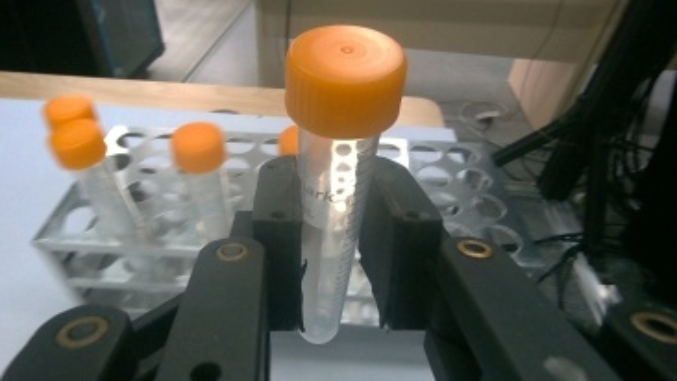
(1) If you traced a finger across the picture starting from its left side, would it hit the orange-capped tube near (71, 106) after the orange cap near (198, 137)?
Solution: no
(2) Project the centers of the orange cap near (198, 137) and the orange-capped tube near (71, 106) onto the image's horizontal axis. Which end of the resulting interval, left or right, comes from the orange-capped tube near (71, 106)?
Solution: left
